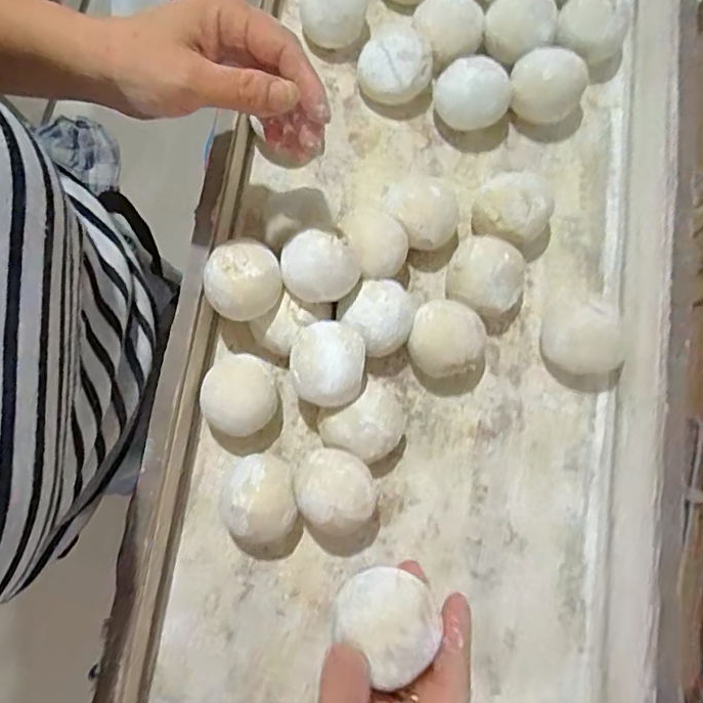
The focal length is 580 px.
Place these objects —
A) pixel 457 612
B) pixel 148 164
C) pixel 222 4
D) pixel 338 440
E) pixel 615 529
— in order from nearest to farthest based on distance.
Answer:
1. pixel 222 4
2. pixel 457 612
3. pixel 338 440
4. pixel 615 529
5. pixel 148 164

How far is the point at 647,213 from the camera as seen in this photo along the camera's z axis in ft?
1.47

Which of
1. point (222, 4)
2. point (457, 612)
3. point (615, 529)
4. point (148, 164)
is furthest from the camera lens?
point (148, 164)

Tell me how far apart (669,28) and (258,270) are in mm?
358

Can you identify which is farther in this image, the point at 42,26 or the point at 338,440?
the point at 338,440

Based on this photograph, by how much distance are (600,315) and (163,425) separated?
29.5 centimetres

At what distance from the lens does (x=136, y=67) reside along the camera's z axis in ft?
0.90

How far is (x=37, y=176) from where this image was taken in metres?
0.24

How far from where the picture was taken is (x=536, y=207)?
0.42 meters

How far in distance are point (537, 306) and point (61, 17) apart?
37.2 centimetres

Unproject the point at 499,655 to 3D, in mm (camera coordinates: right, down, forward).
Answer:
(92, 199, 426)

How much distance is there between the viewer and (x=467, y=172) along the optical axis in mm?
466

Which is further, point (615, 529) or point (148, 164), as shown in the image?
point (148, 164)

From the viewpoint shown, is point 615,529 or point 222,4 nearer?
point 222,4

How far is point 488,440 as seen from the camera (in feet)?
1.46

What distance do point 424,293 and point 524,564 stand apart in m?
0.20

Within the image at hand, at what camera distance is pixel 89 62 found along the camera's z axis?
279 mm

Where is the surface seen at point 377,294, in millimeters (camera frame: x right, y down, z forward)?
(13, -42, 404)

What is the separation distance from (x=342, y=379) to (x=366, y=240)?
99mm

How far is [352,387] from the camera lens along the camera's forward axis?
37.8 cm

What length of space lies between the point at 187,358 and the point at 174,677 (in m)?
0.22

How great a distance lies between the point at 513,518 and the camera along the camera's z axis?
1.445ft

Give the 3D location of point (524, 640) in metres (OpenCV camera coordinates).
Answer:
(0.109, 0.189, 0.430)
